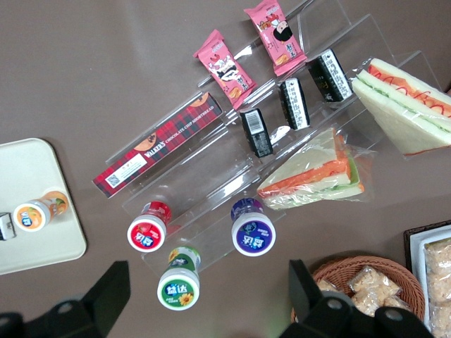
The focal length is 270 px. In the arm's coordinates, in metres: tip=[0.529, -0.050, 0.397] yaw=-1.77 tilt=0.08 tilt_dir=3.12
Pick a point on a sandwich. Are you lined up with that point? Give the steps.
Sandwich: pixel (411, 110)
Going straight down, the gripper lands at: (221, 154)
Offset right in the image ≈ 0.236 m
Offset up in the image ≈ 0.080 m
Image right, in the arm's axes = (cos(yaw), sin(yaw)) = (cos(-1.77), sin(-1.77)) = (-0.198, -0.980)
Image up, in the arm's axes = (-sin(yaw), cos(yaw)) = (0.980, -0.198)
Move = offset right × image right + offset up × image up = 0.236 × (-0.198, -0.980) + 0.080 × (0.980, -0.198) = (0.032, -0.247) m
New position = tip + move = (0.529, -0.050) + (0.032, -0.247) = (0.561, -0.297) m
Distance to move = √(0.032² + (-0.247)²) = 0.249 m
Lined up (within 0.02 m)? 0.249 ≥ 0.02, so no
